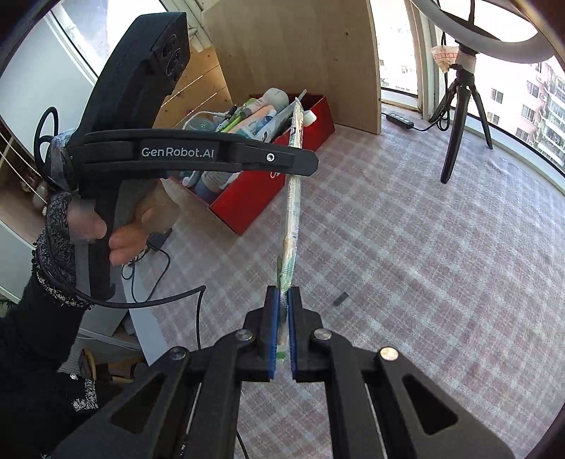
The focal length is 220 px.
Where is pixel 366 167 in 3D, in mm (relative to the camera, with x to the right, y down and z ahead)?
(141, -117, 339)

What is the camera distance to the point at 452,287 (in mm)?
201

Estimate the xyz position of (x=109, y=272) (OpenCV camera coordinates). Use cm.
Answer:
(-12.7, 2.7, 12.0)

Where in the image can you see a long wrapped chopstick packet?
[293, 208]

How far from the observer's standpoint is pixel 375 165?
334 millimetres

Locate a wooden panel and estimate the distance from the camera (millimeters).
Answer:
(293, 53), 350 millimeters

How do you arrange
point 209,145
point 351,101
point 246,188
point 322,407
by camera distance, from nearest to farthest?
point 209,145 < point 322,407 < point 246,188 < point 351,101

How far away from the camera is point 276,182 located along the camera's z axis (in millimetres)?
362

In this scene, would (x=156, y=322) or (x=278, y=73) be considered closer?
(x=156, y=322)

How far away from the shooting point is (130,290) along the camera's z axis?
16.21 inches

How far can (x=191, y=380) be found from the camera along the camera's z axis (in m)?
0.060

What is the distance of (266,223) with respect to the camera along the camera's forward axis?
14.03 inches

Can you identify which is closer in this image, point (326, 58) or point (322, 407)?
point (322, 407)

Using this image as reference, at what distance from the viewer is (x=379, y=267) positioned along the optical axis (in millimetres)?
253

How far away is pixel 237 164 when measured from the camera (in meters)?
0.101

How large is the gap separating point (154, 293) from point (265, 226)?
26.9 centimetres

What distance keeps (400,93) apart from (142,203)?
55.6 centimetres

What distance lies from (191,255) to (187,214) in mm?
119
